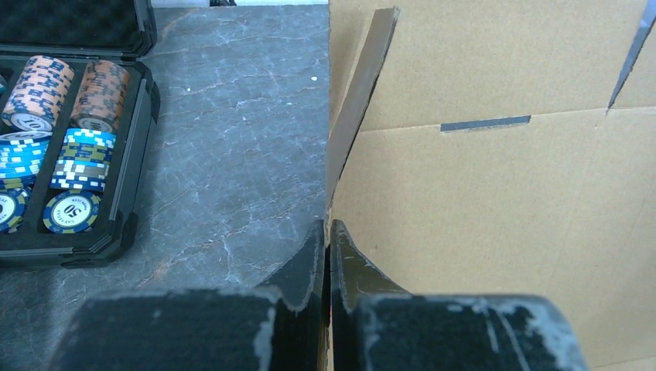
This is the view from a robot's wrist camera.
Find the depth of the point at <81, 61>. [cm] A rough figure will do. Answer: The point at <81, 61> sits about 34 cm away.
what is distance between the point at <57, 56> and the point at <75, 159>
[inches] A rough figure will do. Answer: 6 in
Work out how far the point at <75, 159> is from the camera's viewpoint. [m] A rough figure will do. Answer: 0.27 m or so.
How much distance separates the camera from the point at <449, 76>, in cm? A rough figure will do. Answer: Estimated at 18 cm.
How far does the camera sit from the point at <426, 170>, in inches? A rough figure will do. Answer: Somewhere near 8 in.
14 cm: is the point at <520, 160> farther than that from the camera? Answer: Yep.
